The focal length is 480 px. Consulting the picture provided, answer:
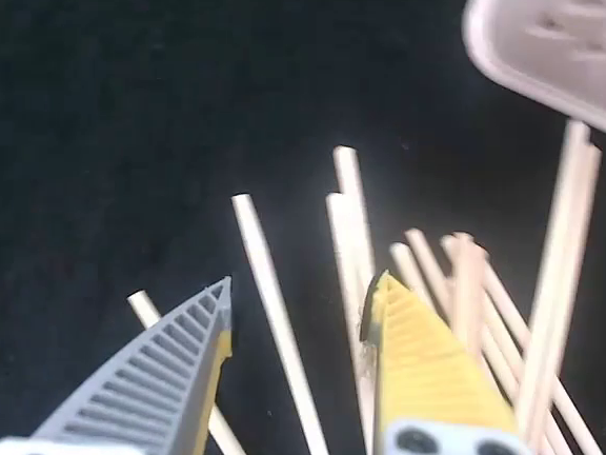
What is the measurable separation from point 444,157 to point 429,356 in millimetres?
98

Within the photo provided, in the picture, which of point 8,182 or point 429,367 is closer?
point 429,367

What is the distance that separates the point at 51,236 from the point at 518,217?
16.8 centimetres

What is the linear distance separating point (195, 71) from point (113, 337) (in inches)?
3.83

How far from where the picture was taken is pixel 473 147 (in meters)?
0.182

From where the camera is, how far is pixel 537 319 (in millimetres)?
182

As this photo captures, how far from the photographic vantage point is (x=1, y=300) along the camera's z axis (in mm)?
158

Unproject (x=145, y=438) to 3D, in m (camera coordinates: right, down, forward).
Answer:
(-0.026, 0.035, 0.078)

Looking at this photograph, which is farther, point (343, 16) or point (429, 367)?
point (343, 16)

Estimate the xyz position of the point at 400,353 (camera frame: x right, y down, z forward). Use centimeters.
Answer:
(2.1, 2.7, 10.3)

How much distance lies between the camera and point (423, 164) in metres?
0.179

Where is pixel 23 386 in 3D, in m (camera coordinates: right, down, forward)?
(-0.094, 0.053, 0.158)

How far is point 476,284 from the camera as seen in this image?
17.8cm

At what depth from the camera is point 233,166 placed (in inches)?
6.70

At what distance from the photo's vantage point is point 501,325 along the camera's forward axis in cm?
18.1

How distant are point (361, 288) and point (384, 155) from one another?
0.163ft

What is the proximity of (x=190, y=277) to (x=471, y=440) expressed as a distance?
0.368 ft

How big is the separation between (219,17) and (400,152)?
0.268 feet

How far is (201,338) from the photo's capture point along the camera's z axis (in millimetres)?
108

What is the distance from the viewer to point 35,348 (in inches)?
6.27
